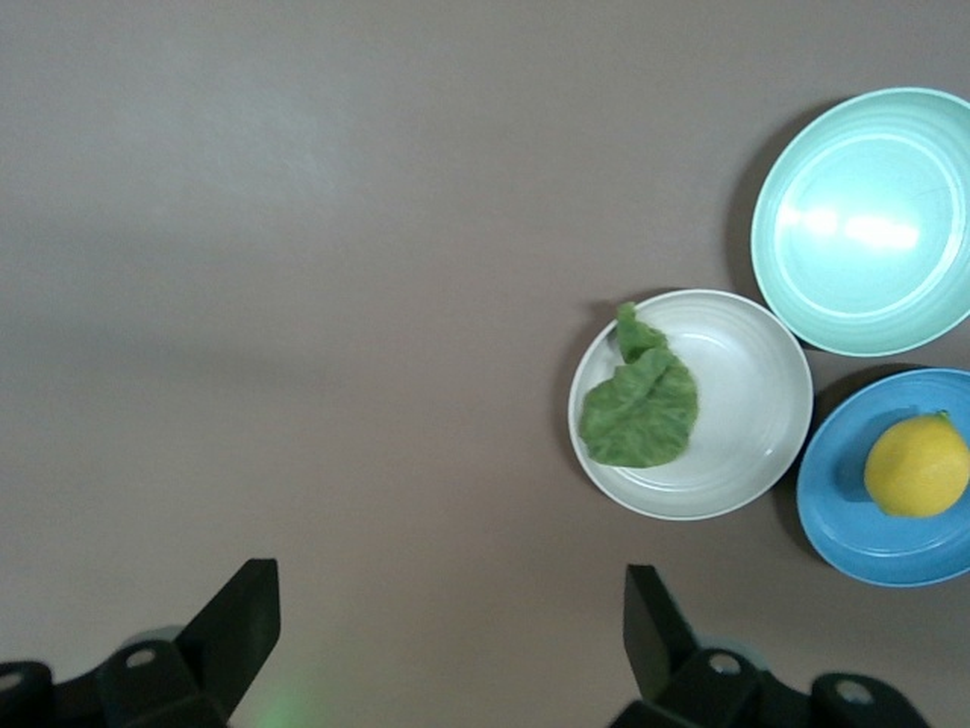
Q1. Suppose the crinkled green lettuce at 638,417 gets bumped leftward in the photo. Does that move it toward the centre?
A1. yes

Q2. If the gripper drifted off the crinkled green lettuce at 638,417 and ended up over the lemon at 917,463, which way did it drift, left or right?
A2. right

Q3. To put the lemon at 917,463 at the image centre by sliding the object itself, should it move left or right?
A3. left

